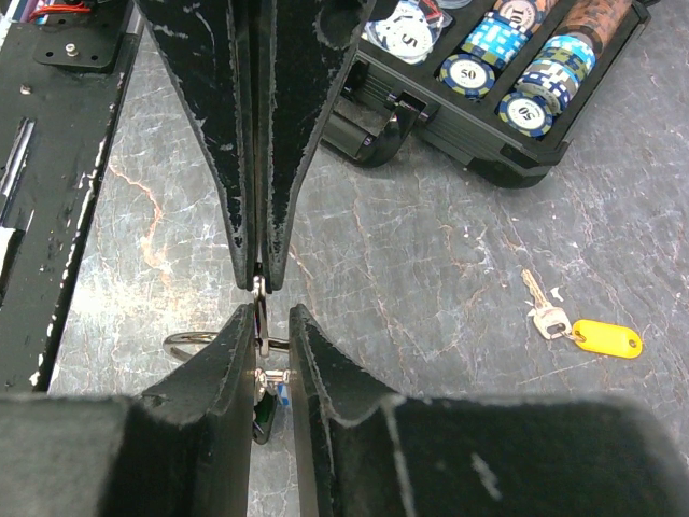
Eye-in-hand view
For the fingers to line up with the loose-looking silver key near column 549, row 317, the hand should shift 19.7cm to the right.
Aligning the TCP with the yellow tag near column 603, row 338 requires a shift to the right.
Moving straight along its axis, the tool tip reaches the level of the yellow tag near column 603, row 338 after 7.9cm.
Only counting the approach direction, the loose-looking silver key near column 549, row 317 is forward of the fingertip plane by 9.6cm.
